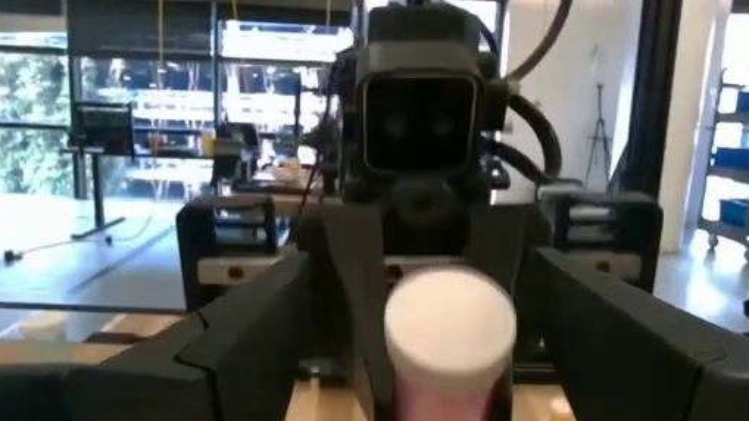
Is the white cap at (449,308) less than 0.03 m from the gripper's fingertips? Yes.
